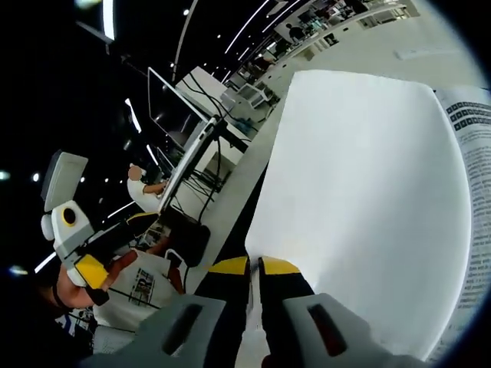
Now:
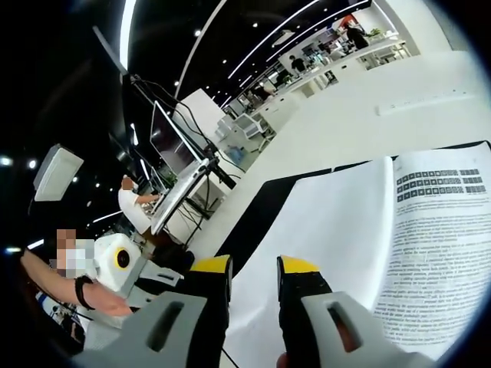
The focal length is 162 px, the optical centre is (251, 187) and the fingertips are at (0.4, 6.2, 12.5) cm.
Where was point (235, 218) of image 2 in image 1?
[253, 182]
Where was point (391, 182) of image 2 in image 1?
[442, 111]
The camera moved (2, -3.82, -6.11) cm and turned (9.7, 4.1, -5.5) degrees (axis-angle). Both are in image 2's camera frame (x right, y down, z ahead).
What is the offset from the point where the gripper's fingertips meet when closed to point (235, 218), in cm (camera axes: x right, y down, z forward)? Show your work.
Same point in image 1: (253, 182)
Lens distortion: small
With the camera's turn undone = (253, 182) rotated by (-9.7, -4.1, 5.5) degrees = (240, 209)
Shift in y = 209 - 218 = -9 px, too small to triangulate
Estimated depth ≈ 36.6 cm
Right of the camera ≈ -3.7 cm
Down from the camera ≈ 7.2 cm
From the fingertips = (right, down, depth) - fingertips = (-3.7, 7.2, 36.6) - (0.4, 6.2, 12.5) = (-4.1, 1.0, 24.1) cm
Between the fingers? no
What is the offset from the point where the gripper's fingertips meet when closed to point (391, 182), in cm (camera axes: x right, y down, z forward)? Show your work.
Same point in image 1: (442, 111)
Lens distortion: too large to triangulate
Estimated depth ≈ 13.3 cm
Right of the camera ≈ 15.8 cm
Down from the camera ≈ -0.5 cm
From the fingertips = (right, down, depth) - fingertips = (15.8, -0.5, 13.3) - (0.4, 6.2, 12.5) = (15.4, -6.7, 0.8) cm
Between the fingers? no
